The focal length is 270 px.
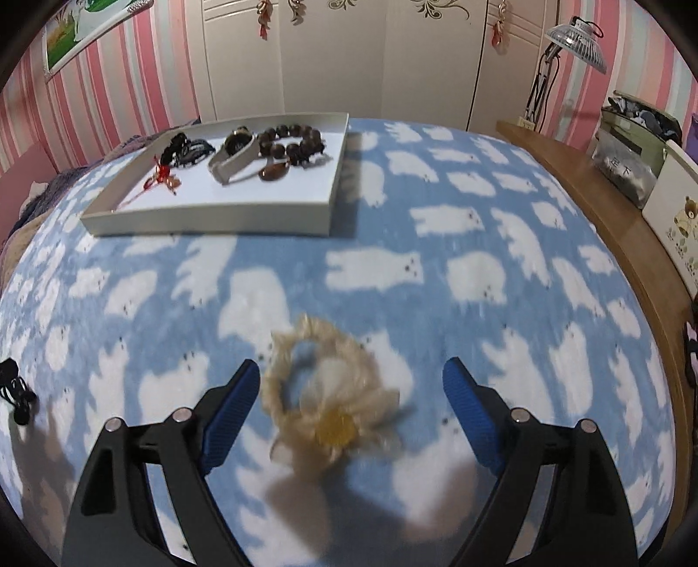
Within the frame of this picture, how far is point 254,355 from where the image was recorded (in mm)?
158

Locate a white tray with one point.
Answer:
(209,217)

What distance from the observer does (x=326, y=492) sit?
0.363 ft

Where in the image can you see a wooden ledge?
(611, 209)

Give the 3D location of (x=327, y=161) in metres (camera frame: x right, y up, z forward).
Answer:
(-0.026, 0.152, 0.301)

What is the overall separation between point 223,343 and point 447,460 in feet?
0.512

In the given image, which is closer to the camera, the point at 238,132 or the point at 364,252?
the point at 364,252

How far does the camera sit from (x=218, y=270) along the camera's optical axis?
19.7cm

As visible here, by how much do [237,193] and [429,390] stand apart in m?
0.258

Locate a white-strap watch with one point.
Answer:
[233,152]

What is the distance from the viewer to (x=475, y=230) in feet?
0.762

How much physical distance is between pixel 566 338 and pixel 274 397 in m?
0.222

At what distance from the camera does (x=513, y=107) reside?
0.843m

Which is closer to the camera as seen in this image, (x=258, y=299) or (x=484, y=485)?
(x=484, y=485)

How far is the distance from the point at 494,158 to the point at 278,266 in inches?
14.07

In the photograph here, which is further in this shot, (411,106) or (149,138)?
(149,138)

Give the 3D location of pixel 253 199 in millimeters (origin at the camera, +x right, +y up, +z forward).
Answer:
(-98, 89, 252)

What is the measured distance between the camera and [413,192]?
0.265m

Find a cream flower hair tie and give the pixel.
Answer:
(325,392)

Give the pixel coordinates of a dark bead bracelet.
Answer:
[289, 139]

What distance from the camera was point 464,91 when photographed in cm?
83.3

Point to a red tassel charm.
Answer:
(163,174)

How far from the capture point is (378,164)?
0.977 ft
